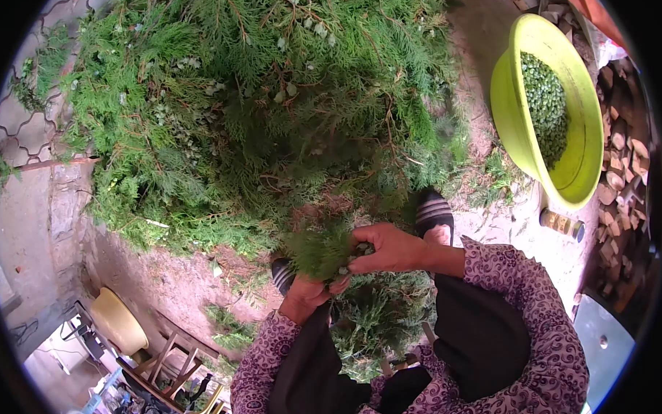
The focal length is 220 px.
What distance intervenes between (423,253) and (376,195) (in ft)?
0.78

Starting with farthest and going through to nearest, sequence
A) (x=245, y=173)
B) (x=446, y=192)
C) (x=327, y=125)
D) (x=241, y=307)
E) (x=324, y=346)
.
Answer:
(x=241, y=307), (x=446, y=192), (x=245, y=173), (x=324, y=346), (x=327, y=125)

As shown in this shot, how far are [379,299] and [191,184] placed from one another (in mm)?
528

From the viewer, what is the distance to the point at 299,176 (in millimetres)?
425

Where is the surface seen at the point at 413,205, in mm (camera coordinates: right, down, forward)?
(190, -2, 488)

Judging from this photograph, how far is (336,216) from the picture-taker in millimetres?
502

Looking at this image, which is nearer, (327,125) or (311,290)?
(327,125)

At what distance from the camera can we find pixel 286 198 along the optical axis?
489 mm

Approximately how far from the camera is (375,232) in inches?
11.87

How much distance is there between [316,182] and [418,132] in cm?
23.8

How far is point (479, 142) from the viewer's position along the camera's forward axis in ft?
1.46

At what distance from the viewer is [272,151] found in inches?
15.24

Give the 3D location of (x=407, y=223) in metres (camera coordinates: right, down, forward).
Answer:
(0.180, 0.038, 0.500)

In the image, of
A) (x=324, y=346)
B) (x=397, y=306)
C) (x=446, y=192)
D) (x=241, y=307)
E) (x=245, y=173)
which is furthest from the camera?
(x=241, y=307)

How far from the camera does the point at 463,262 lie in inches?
10.30

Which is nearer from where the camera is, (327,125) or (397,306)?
(327,125)

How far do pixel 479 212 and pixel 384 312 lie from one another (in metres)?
0.36

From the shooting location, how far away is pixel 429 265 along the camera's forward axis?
0.27 metres

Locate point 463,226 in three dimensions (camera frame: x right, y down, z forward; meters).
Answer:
(0.341, 0.052, 0.501)

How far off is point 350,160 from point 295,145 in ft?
0.40

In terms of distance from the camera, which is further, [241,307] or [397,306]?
[241,307]

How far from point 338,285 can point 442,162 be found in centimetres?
35.3

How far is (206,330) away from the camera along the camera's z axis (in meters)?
0.67
